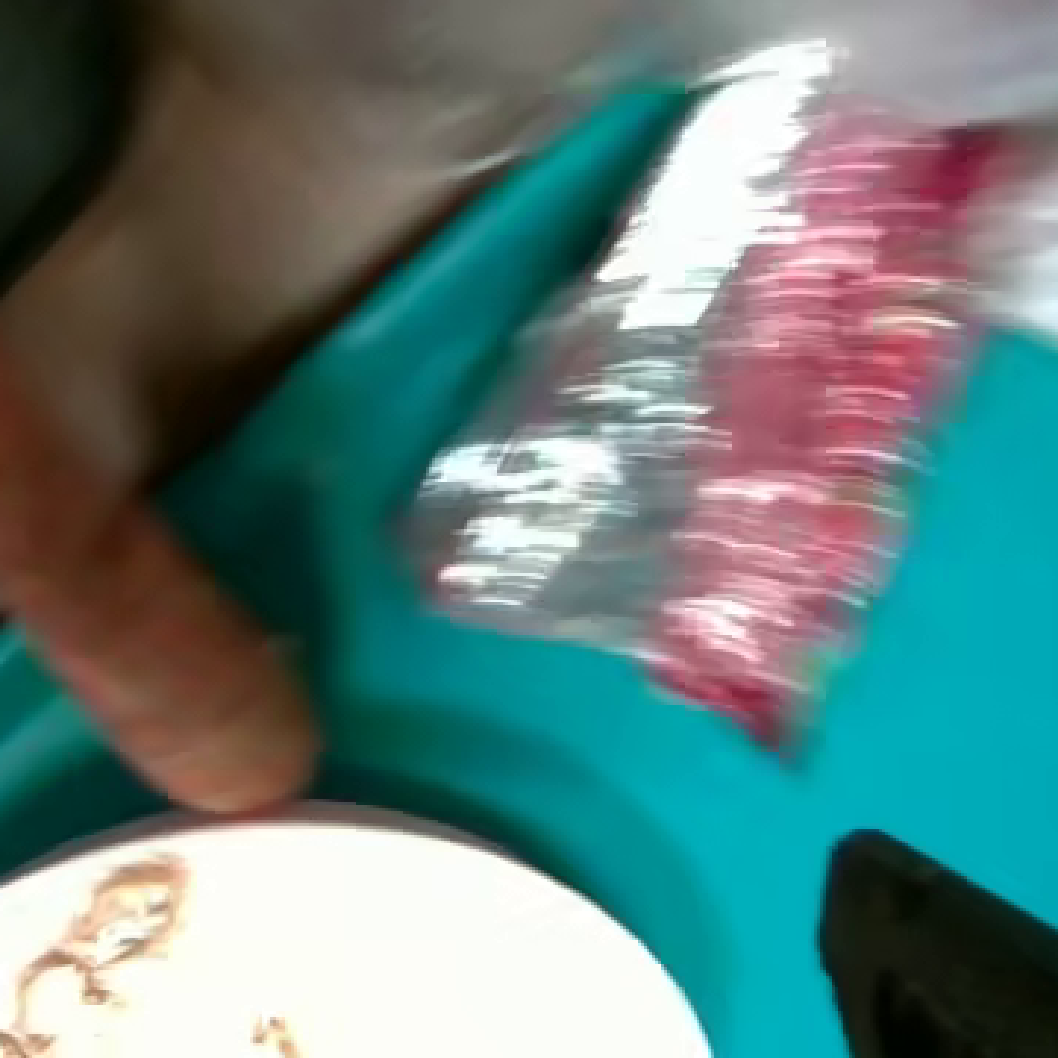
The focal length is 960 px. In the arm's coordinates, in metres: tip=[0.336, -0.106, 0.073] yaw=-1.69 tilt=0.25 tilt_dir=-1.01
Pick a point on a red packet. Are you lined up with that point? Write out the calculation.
Red packet: at (800, 442)
Going straight down, the gripper lands at: (313, 589)
Error right in the image ≈ 0.071 m
Error up in the image ≈ 0.032 m
Image right, in the arm's axes = (cos(yaw), sin(yaw)) = (cos(-1.69), sin(-1.69)) = (-0.119, -0.993)
Image up, in the arm's axes = (-sin(yaw), cos(yaw)) = (0.993, -0.119)
Move = error right × image right + error up × image up = 0.071 × (-0.119, -0.993) + 0.032 × (0.993, -0.119) = (0.023, -0.074) m
Target = tip + move = (0.336, -0.106) + (0.023, -0.074) = (0.359, -0.180) m
Length of the move = √(0.023² + (-0.074)²) = 0.077 m
Lined up (within 0.02 m)? 0.077 ≥ 0.02, so no
